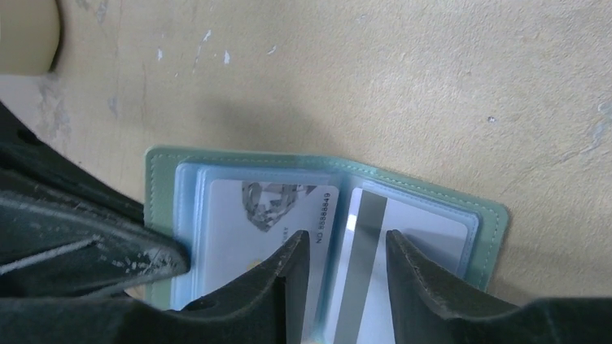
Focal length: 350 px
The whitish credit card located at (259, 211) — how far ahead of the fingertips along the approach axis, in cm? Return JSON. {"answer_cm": 0.5}
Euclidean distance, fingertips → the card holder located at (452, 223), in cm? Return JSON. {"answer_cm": 4.4}
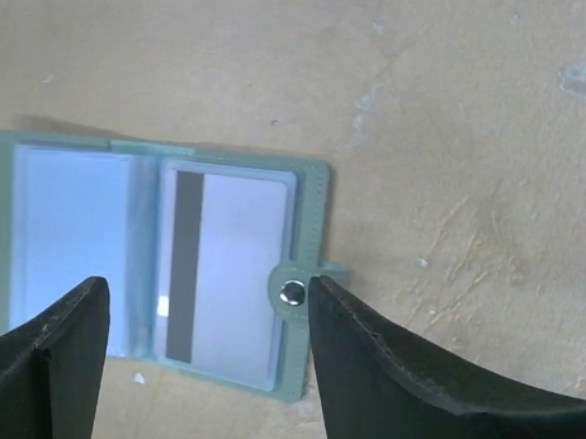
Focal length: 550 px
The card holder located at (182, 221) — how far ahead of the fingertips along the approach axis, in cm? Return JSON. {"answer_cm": 7.2}
